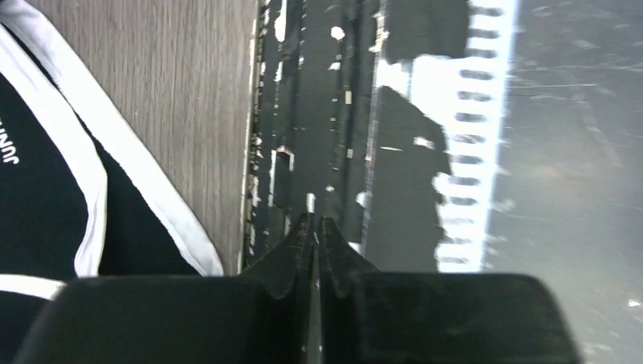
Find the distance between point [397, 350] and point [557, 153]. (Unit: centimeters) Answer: roughly 19.3 centimeters
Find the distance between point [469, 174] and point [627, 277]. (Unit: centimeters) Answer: roughly 11.1 centimeters
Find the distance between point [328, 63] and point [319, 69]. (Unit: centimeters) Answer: roughly 0.6 centimeters
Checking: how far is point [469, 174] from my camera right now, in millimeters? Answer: Point [469, 174] sits about 177 millimeters away.
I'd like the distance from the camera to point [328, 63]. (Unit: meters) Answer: It's 0.170 meters away.
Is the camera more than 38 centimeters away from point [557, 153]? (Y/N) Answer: N
